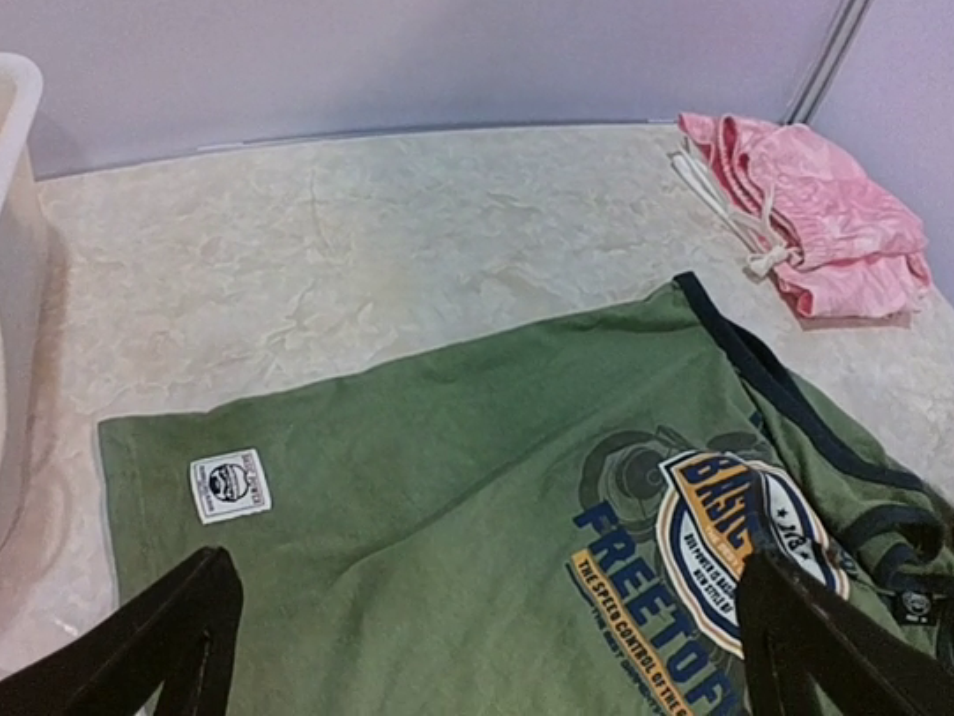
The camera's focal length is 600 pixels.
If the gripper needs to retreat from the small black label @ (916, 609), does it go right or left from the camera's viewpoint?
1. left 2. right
1
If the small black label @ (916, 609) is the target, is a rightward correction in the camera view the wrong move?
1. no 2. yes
1
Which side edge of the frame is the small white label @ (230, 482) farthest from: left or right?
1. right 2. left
1
